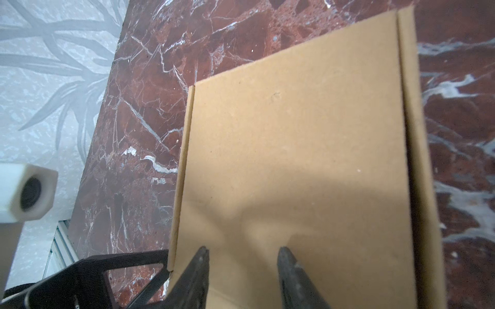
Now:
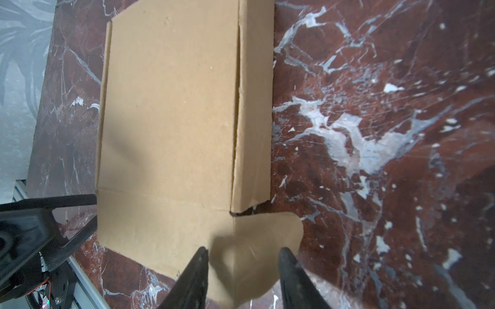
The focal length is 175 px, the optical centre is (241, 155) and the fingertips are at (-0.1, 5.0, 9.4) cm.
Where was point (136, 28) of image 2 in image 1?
[226, 96]
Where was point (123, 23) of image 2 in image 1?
[210, 90]
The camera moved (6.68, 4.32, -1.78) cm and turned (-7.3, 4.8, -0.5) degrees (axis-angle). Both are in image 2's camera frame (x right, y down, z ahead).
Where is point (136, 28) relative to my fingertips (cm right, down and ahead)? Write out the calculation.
Same point in image 1: (226, 96)
Lens distortion: small
Corrected for the turn = (226, 96) rotated by (7.3, -4.8, 0.5) degrees = (210, 69)
Parallax in x = 210 - 136 = 74 px
Pixels from centre = 210 - 241 = -31 px
Depth = (focal length * move right - pixels from centre * move ahead) / parallax = (175 * 6.68 - (-31) * (-1.78)) / 74 = (1169 - 55.18) / 74 = 1113.82 / 74 = 15.1 cm
Right of the camera: about -9.1 cm
Down from the camera: about -10.4 cm
Offset = (right, down, depth) - fingertips = (-9.1, -10.4, 15.1) - (-0.1, 5.0, 9.4) = (-9.0, -15.4, 5.7) cm
Is that point where the fingertips would close? no
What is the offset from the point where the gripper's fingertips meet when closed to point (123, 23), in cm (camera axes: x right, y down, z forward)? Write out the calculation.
Same point in image 1: (210, 90)
Lens distortion: small
Corrected for the turn = (210, 90) rotated by (7.3, -4.8, 0.5) degrees = (193, 61)
Parallax in x = 193 - 123 = 70 px
Pixels from centre = 193 - 241 = -48 px
Depth = (focal length * move right - pixels from centre * move ahead) / parallax = (175 * 6.68 - (-48) * (-1.78)) / 70 = (1169 - 85.44) / 70 = 1083.56 / 70 = 15.5 cm
Right of the camera: about -10.4 cm
Down from the camera: about -11.1 cm
Offset = (right, down, depth) - fingertips = (-10.4, -11.1, 15.5) - (-0.1, 5.0, 9.4) = (-10.3, -16.1, 6.1) cm
Is that point where the fingertips would close? no
